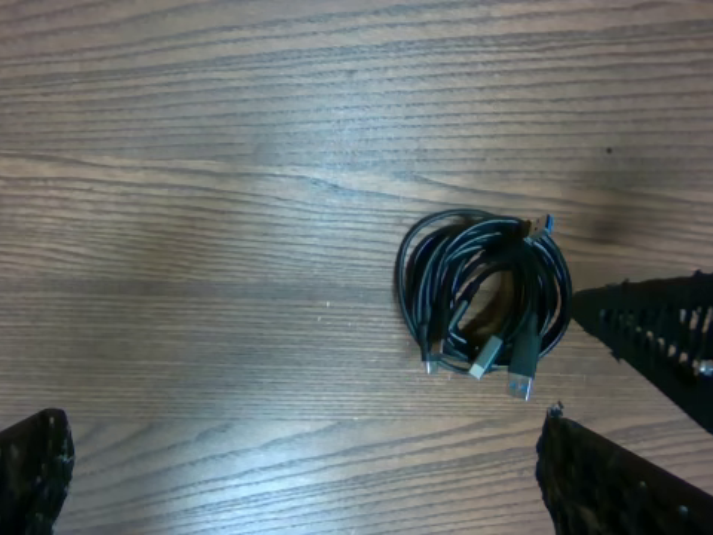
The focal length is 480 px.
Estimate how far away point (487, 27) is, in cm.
29.8
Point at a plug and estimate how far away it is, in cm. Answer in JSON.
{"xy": [526, 347], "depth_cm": 27.3}
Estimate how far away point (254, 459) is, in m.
0.32
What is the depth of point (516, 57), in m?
0.30
